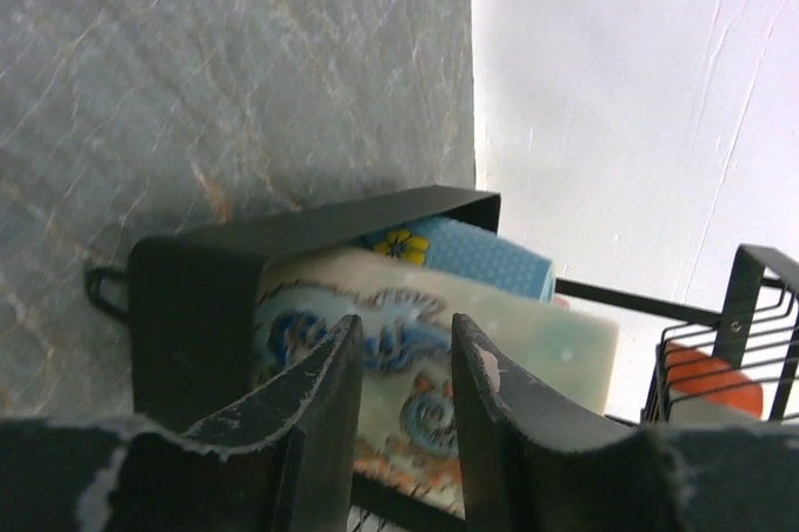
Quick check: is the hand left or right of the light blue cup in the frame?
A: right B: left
B
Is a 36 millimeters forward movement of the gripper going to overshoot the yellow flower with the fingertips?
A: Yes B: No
B
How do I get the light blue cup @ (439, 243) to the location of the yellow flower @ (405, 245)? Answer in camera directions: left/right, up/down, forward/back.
Left by 17 millimeters, down by 1 millimeter, back by 1 millimeter
